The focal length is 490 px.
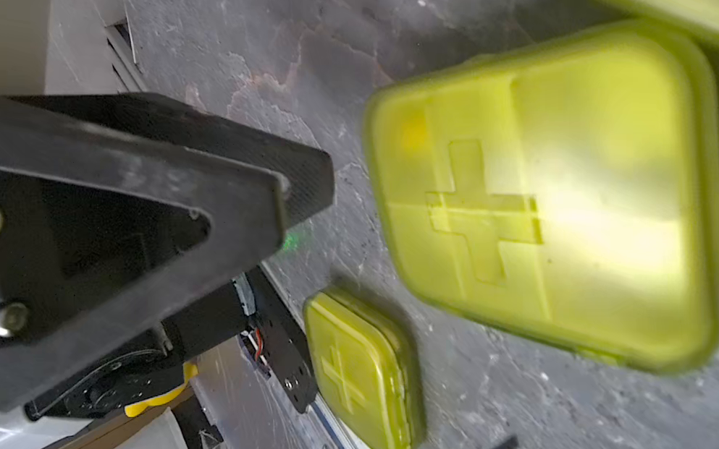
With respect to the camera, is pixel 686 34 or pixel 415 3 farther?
pixel 415 3

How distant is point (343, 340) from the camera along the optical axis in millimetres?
236

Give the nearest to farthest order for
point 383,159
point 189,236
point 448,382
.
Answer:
1. point 189,236
2. point 383,159
3. point 448,382

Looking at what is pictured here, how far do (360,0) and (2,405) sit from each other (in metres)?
0.157

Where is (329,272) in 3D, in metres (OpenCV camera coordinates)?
(-0.018, 0.025, 0.271)

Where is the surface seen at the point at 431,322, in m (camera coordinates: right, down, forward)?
(0.029, 0.039, 0.208)

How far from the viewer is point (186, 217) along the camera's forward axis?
115 millimetres

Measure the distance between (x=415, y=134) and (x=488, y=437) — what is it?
0.126 metres

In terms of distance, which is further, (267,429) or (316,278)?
(267,429)

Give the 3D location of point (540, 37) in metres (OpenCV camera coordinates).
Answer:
(0.046, -0.045, 0.128)

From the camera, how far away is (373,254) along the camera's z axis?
0.228 m

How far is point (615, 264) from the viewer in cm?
10.8

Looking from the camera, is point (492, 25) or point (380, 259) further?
point (380, 259)

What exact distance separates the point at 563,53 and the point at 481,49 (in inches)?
1.65

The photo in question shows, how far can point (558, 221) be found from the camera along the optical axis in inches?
4.55

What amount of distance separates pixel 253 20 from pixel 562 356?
19.9 centimetres

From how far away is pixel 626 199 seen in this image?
0.104 metres

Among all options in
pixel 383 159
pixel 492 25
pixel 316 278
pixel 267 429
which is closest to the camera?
pixel 492 25

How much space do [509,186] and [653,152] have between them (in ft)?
0.109

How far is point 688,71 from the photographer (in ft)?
0.291

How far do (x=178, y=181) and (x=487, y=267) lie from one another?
0.084m

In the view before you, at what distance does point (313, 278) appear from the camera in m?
0.289

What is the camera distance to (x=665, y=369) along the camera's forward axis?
110mm
